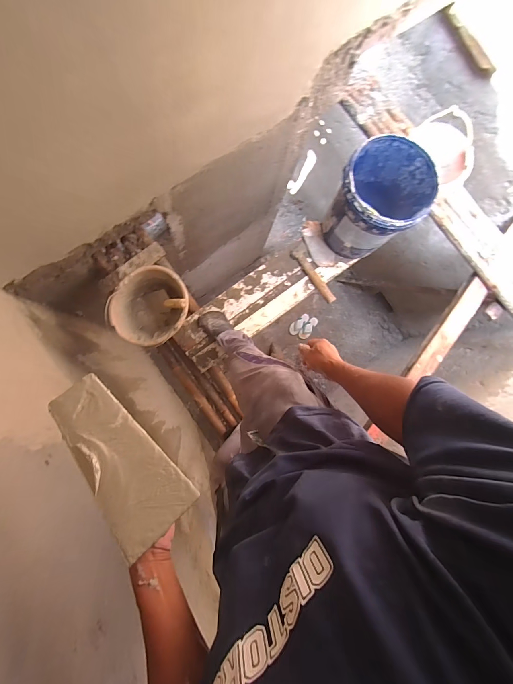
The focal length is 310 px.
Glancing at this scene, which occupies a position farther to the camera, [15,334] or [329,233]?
[329,233]

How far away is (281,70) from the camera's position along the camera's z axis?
0.90 metres

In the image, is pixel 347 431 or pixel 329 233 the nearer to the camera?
pixel 347 431

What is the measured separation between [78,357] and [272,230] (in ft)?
6.67

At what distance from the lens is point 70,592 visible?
536 mm

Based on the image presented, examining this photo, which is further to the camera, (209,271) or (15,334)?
(209,271)

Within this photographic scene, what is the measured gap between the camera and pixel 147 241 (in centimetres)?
123.0

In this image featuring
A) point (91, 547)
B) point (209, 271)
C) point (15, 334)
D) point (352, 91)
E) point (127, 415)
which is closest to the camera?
point (127, 415)

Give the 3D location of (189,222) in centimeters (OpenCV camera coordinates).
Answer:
(-30.0, -53.2, 137.0)

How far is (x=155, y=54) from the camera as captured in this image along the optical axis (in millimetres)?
628

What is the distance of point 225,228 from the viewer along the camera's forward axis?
1.67 meters

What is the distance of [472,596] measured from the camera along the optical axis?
0.14 metres

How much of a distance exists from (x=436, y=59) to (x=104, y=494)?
6.487ft

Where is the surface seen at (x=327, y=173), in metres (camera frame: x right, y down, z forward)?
(0.526, -1.240, 2.264)

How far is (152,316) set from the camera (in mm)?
1203

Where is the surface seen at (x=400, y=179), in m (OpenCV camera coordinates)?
(0.497, -0.562, 1.058)

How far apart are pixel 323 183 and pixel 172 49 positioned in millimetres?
1943

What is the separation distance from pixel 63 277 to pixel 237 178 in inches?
30.80

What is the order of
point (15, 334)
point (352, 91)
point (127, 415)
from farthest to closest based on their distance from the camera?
point (352, 91) > point (15, 334) > point (127, 415)

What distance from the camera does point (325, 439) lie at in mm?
457

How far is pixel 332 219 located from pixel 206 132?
0.51 metres

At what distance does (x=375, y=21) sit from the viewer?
38.10 inches

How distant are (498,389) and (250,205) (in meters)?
1.42
